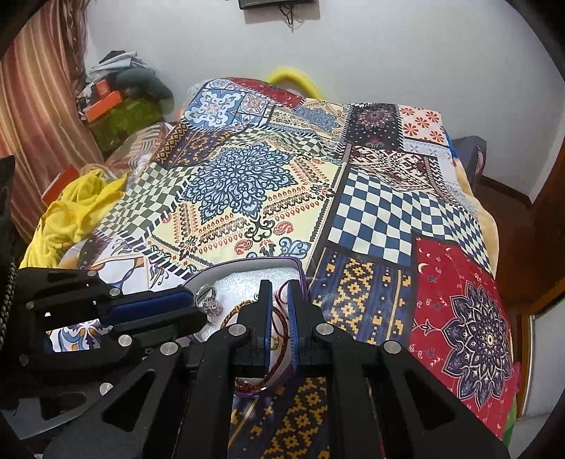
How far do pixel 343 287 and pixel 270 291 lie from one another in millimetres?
80

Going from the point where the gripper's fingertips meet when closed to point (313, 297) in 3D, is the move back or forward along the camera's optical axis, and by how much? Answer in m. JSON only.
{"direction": "forward", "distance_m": 0.035}

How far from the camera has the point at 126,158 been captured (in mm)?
810

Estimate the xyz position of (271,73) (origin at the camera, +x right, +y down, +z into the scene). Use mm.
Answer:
(-23, -938, 1025)

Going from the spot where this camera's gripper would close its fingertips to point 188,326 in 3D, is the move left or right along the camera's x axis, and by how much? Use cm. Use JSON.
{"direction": "left", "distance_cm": 4.9}

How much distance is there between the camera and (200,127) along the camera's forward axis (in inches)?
17.47

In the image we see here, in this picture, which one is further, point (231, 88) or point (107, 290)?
point (231, 88)

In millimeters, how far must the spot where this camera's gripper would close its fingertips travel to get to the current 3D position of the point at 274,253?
63

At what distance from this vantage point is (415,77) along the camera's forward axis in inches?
29.81

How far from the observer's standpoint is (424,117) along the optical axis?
16.20 inches

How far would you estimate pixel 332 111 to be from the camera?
53.4cm

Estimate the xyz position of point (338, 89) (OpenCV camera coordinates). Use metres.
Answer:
(0.352, -0.811, 1.001)

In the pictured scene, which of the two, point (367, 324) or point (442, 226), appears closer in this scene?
point (367, 324)

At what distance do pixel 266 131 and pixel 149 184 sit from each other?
0.858ft

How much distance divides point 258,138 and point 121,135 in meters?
1.363

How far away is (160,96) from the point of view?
47.93 inches

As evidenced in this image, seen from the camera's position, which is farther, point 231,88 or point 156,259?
point 231,88

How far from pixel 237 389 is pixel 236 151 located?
0.269m

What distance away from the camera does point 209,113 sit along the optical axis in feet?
1.485

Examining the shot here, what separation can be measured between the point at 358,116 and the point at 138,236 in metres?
0.568

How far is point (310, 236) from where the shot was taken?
0.191m

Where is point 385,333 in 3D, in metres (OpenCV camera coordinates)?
(0.080, 0.073, 0.133)

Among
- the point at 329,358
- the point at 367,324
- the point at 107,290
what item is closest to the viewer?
the point at 329,358

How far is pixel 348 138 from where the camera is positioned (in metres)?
0.462

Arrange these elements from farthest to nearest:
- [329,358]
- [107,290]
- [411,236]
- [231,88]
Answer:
[231,88]
[411,236]
[107,290]
[329,358]

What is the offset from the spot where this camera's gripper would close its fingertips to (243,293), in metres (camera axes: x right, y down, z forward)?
(-0.025, 0.006, 0.023)

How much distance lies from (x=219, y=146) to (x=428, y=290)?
0.388 metres
